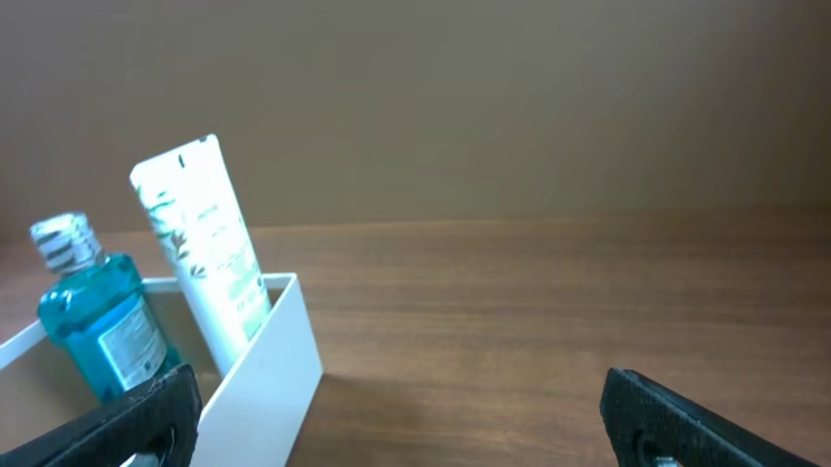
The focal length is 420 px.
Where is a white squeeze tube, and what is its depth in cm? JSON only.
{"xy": [179, 180], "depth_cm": 24.6}
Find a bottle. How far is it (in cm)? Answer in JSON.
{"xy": [94, 310], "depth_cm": 28.2}
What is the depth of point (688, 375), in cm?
31.8
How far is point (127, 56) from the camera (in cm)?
59.0
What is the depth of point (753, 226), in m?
0.51
